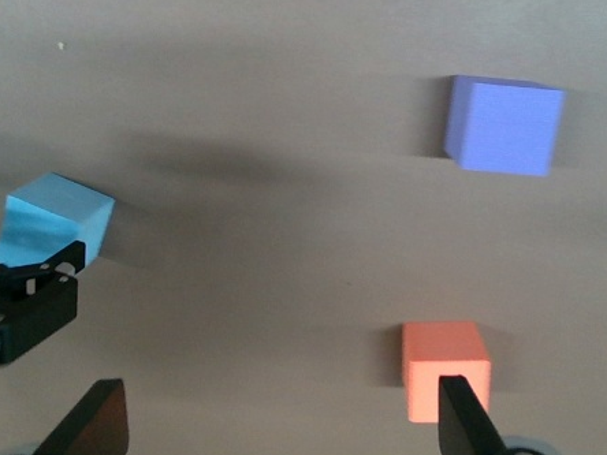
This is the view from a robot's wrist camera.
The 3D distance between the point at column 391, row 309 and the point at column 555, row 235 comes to 15.3 centimeters.
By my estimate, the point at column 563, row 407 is 50.3 centimeters from the camera.
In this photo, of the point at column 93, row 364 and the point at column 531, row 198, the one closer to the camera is the point at column 531, row 198.
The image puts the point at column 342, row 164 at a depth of 42.6 centimeters.
